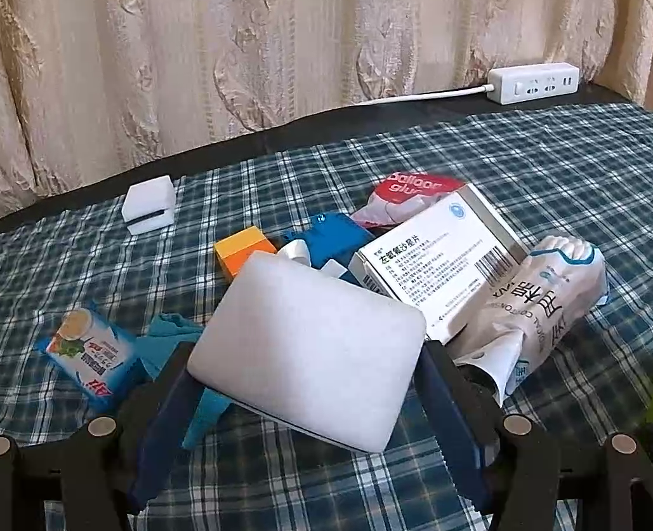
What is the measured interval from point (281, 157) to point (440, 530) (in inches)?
14.24

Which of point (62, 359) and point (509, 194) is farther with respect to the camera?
point (509, 194)

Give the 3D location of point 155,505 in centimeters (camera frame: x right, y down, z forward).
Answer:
(-8.0, 11.6, 14.9)

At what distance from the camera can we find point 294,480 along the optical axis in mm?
156

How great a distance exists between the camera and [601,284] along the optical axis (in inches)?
6.91

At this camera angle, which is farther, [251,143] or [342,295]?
[251,143]

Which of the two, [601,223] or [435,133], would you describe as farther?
[435,133]

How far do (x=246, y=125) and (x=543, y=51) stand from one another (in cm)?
45.4

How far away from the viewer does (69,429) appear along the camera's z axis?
180 mm

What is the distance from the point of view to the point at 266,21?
365mm

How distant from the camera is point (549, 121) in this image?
1.330ft

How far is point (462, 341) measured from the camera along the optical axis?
0.598 ft

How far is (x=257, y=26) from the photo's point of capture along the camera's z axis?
36.8 centimetres

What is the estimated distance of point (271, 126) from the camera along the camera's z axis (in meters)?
0.460

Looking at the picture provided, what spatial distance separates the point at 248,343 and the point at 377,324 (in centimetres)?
3.6

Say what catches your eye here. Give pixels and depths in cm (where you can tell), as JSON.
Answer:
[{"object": "orange block", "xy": [244, 249]}, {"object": "white sponge block", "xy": [307, 351], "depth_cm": 10.4}, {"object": "blue soap packet", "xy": [91, 354], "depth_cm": 19.8}, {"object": "small white box", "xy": [148, 205], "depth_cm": 31.8}, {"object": "red packet", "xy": [412, 189], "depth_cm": 28.4}, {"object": "white medicine box", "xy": [437, 272], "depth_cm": 19.7}]

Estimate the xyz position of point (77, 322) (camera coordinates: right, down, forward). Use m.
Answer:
(-0.162, 0.039, 0.217)

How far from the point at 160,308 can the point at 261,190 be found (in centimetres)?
15.2
